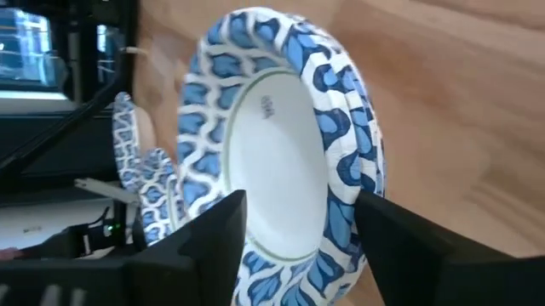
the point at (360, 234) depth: 4 inches.
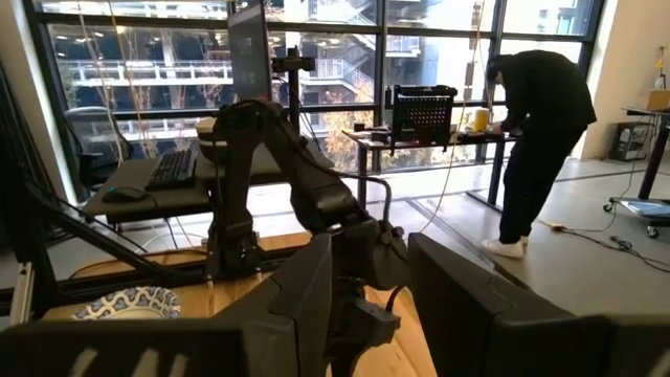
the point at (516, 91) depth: 86 inches.
